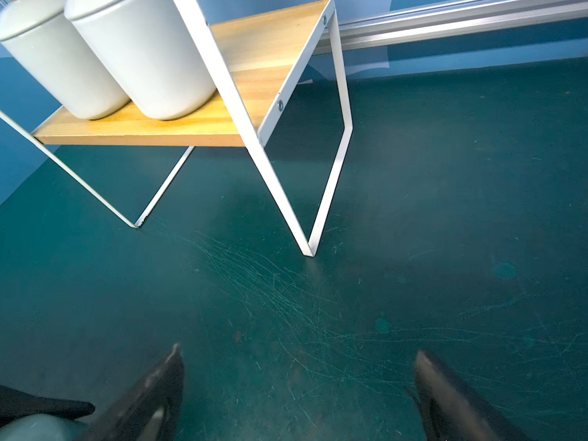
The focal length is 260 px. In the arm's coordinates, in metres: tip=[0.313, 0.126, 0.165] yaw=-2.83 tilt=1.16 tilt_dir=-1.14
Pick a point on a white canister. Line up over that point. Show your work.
White canister: at (34, 31)
Where the gripper would land: (343, 413)
Error right in the picture: about -0.197 m
Error up in the picture: about 0.219 m
Picture right, in the arm's axes = (cos(yaw), sin(yaw)) = (cos(-2.83), sin(-2.83)) = (-0.952, -0.307)
Picture up, in the arm's axes = (-sin(yaw), cos(yaw)) = (0.307, -0.952)
Move = error right * picture right + error up * picture up = -0.197 * (-0.952, -0.307) + 0.219 * (0.307, -0.952) = (0.255, -0.148) m
Target = tip + move = (0.313, 0.126) + (0.255, -0.148) = (0.568, -0.022) m
Distance to move = sqrt(0.255^2 + (-0.148)^2) = 0.295 m
Lined up to begin with (within 0.02 m)? 0.295 >= 0.02, so no
